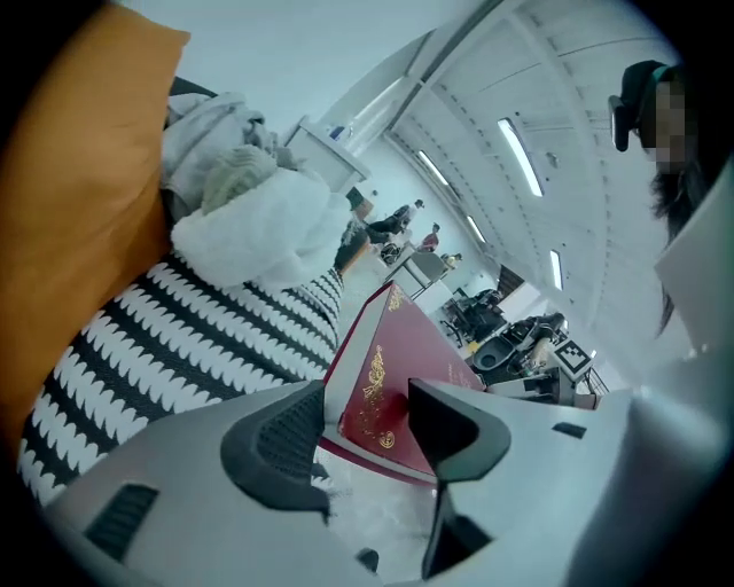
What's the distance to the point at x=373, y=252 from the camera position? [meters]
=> 3.199 meters.
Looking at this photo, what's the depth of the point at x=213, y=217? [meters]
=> 0.149 meters.
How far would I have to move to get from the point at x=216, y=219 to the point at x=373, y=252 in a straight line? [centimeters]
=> 316.1 centimeters.
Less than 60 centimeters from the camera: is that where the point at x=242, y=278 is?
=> Yes.
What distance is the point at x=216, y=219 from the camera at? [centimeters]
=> 15.1 centimeters.
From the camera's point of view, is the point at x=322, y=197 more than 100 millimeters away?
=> Yes.
